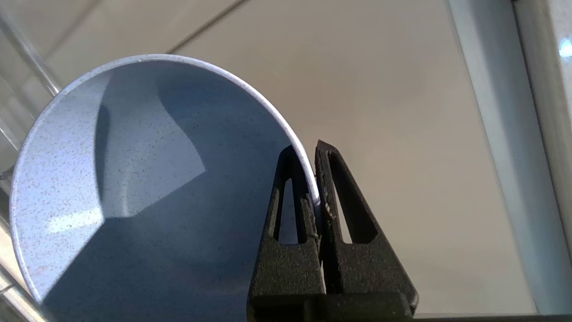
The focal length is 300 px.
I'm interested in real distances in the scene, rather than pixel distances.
How far is pixel (209, 58) away from pixel (164, 214)?
Answer:
12.1 cm
Depth of pixel (149, 116) from the viewer?
Answer:
15.5 cm
In this picture, how far from the camera is pixel (171, 184)?
Answer:
17.1 cm
Range to pixel (536, 128)?
Answer:
16.7 cm
How far back from the lens is pixel (93, 234)?
Answer:
15.5 cm
What depth does the camera see pixel (164, 214) at?
Answer:
17.2 cm
